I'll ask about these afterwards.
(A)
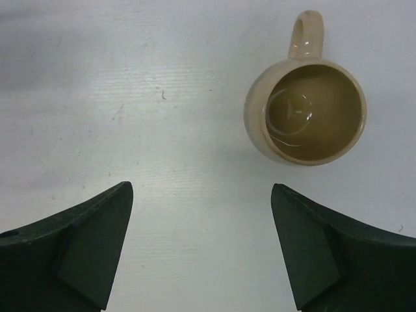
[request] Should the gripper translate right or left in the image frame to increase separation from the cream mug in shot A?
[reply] left
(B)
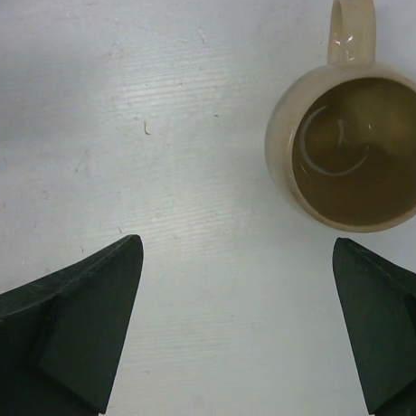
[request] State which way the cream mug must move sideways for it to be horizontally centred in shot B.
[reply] left
